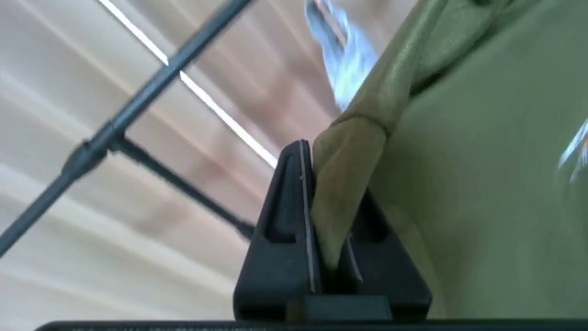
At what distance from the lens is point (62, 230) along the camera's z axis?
2.405ft

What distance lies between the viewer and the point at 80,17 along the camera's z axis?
555mm

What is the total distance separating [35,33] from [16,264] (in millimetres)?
559

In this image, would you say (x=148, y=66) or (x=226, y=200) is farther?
(x=226, y=200)

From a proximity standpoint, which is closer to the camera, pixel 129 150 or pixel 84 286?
pixel 129 150

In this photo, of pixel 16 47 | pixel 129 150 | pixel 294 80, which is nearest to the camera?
pixel 129 150

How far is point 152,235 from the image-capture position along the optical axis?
0.84m

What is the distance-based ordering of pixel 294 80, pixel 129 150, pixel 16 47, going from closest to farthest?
pixel 129 150, pixel 16 47, pixel 294 80

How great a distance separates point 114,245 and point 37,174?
10.44 inches

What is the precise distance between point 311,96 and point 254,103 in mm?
163

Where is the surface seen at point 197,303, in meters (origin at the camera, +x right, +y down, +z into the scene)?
(-0.324, 0.485, 1.057)

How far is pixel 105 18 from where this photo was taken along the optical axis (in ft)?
1.87

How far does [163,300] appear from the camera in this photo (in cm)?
98.0

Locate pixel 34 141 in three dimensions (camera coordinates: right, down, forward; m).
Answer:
(-0.534, -0.055, 0.623)

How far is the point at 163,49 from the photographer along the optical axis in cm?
62.9

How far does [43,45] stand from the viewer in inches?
21.81

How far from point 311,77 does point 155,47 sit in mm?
376

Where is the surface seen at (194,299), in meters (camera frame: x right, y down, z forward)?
(-0.331, 0.460, 1.037)

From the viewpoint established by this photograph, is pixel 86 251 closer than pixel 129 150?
No

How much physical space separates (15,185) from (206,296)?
0.66 meters

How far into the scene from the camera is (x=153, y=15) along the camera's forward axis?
0.59 meters

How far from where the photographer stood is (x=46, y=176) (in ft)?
2.17

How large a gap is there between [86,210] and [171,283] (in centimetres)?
37.3
